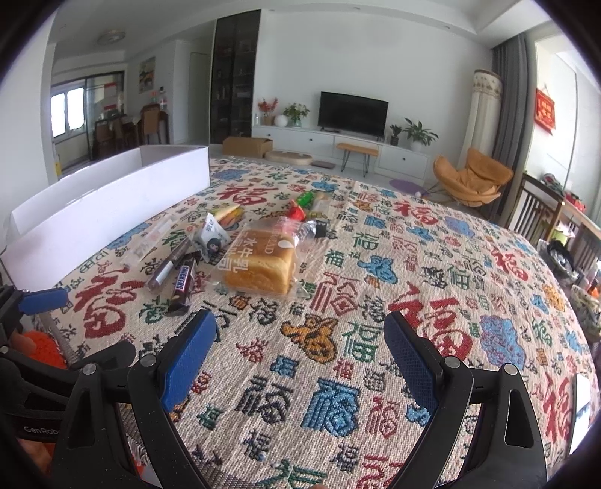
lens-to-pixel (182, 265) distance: 265 millimetres
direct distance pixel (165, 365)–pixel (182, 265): 226 millimetres
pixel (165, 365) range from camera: 63 millimetres
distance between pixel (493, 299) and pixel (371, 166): 2572 millimetres
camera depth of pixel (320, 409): 153 millimetres
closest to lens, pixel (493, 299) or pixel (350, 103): Pixel (493, 299)
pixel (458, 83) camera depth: 1712 millimetres
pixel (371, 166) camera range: 2538 millimetres
